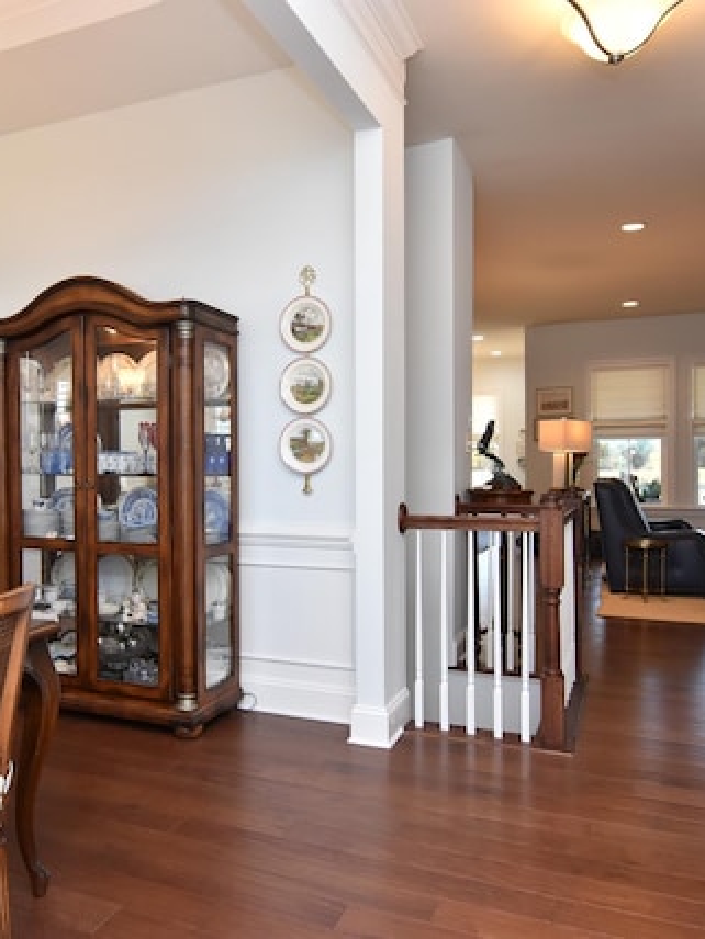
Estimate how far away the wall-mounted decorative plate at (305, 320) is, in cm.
349.6
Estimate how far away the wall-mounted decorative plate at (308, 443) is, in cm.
351.2
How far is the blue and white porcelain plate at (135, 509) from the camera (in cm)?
338.7
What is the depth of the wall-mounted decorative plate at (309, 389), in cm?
350.0
